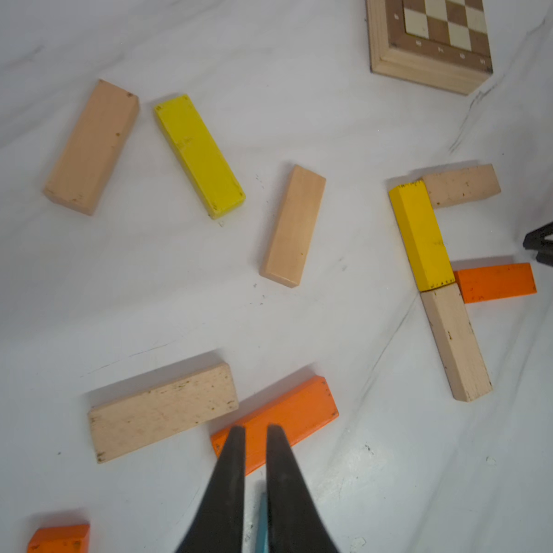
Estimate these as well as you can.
> how far r the fingers from the orange block at x=302, y=411
(in m) Number only.
0.133
> how far ahead along the gripper direction is the yellow block at x=194, y=146
(in m) Number only.
0.183
> how much do i slide the jaws over and up or down so they're lined up on the yellow block at x=194, y=146
(in m)
0.046 to the left and 0.060 up
